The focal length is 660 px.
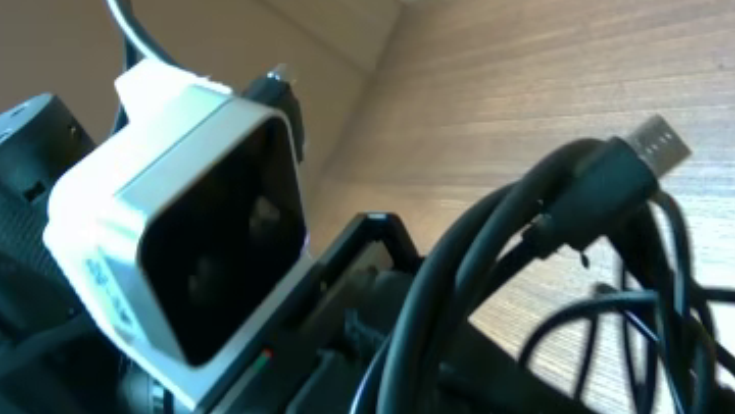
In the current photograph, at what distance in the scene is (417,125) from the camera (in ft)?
2.552

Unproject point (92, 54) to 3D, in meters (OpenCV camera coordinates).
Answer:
(-0.334, -0.185, 0.818)

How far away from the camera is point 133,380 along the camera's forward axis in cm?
20.6

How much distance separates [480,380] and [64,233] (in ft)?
0.284

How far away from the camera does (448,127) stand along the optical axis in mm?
716

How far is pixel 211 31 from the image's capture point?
2.866 ft

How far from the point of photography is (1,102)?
0.781m

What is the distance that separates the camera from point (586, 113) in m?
0.539

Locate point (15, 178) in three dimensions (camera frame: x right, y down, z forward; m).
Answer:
(-0.097, -0.008, 0.183)

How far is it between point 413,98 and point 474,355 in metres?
0.696

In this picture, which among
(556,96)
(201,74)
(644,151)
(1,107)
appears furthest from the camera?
(201,74)

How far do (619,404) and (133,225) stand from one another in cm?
36.3

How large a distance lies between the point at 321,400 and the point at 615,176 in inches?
2.99

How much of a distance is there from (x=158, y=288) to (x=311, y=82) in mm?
841

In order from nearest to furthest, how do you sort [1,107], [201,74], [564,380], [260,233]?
[260,233] < [564,380] < [1,107] < [201,74]

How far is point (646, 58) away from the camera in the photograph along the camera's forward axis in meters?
0.512

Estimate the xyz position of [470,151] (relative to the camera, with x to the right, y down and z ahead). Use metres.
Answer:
(0.102, -0.053, 0.661)

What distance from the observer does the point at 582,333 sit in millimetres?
437

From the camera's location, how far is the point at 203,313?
0.127 m

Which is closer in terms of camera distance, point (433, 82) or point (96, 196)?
point (96, 196)

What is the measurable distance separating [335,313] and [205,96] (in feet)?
0.202

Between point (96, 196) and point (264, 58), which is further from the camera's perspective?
point (264, 58)

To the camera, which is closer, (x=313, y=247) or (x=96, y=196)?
(x=96, y=196)
